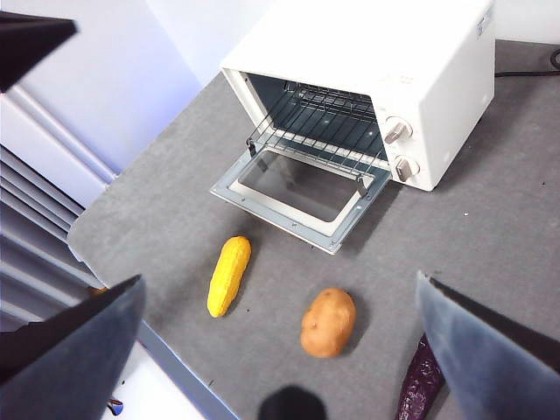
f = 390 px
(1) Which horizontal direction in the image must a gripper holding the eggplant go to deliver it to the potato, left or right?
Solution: left
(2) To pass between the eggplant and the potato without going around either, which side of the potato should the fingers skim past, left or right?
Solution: right
